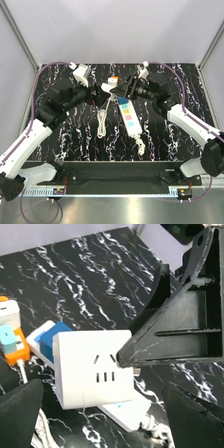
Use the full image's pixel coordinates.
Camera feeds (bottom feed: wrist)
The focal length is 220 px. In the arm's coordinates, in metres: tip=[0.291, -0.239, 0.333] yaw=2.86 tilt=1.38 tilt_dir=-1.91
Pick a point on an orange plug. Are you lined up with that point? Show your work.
Orange plug: pixel (20, 354)
Going straight down, the gripper lands at: (97, 392)
Gap right in the image ~ -0.096 m
Gap up in the image ~ 0.167 m
Image right, in the arm's axes = (cos(yaw), sin(yaw)) = (cos(2.86), sin(2.86)) = (-0.961, 0.278)
Image up, in the arm's axes = (-sin(yaw), cos(yaw)) = (-0.278, -0.961)
Move = gap right * image right + gap up * image up = -0.096 * (-0.961, 0.278) + 0.167 * (-0.278, -0.961) = (0.046, -0.187) m
Target = tip + move = (0.291, -0.239) + (0.046, -0.187) = (0.337, -0.426) m
Length of the move = sqrt(0.046**2 + (-0.187)**2) = 0.193 m
Lined up (within 0.02 m)? 0.193 >= 0.02, so no
